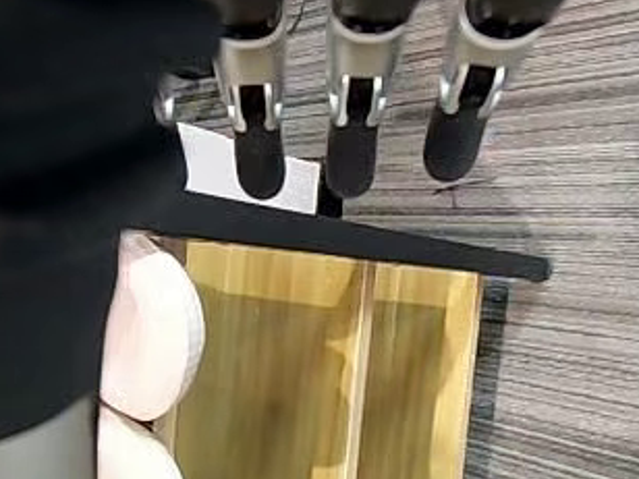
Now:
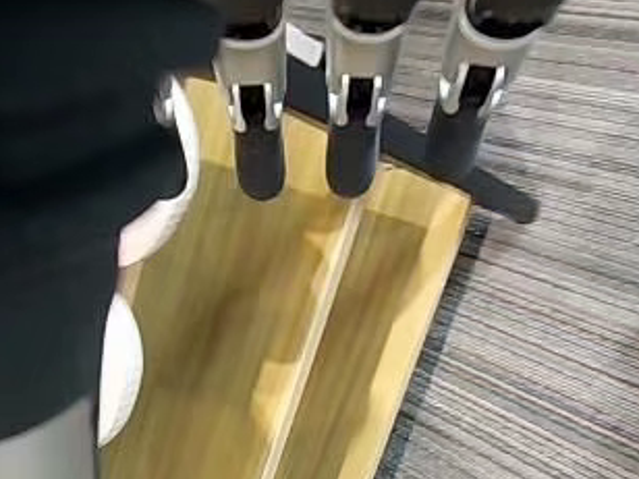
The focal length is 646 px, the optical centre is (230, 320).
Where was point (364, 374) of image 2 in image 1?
[419, 457]
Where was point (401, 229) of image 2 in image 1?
[422, 312]
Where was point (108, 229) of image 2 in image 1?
on the gripper
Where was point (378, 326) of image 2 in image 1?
[422, 407]
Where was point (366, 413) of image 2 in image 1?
out of view
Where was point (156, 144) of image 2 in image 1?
on the gripper
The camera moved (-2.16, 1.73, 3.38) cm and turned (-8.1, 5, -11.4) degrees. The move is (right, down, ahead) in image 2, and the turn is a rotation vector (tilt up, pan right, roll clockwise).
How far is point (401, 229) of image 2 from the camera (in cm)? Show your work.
In image 1: (422, 312)
Lens distortion: small
Corrected for the turn = (422, 312) rotated by (8.1, -5, 11.4) degrees = (370, 254)
Parallax in x = 370 − 401 = -31 px
Pixels from centre = 370 − 230 = 140 px
Depth = (focal length × move right − pixels from centre × move ahead) / parallax = (646 × (-2.16) − 140 × 3.38) / (-31) = (-1395.36 − 473.2) / (-31) = -1868.56 / (-31) = 60.3 cm
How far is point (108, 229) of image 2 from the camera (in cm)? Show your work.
In image 1: it moves with the camera, so can't triangulate
Depth ≈ 5.5 cm
